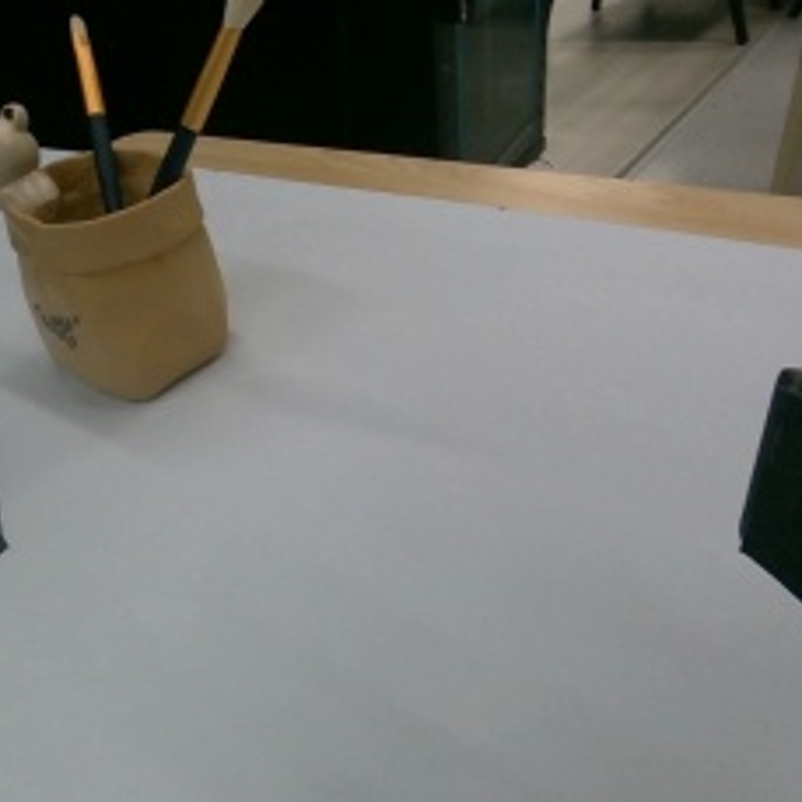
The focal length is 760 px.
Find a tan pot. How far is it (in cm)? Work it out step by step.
Pixel: (120, 271)
Edges: (31, 300), (213, 248)
Size in pixels = √((213 - 31)² + (300 - 248)²) = 189 px
Actual size ≈ 7.2 cm
Distance from the camera = focal length × actual size / size in pixels = 760 × 7.2 / 189 = 29.0 cm
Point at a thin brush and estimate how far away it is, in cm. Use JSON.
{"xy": [183, 141], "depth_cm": 26.3}
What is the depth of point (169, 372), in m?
0.297
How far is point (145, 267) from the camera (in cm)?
26.9
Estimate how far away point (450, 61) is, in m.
1.445
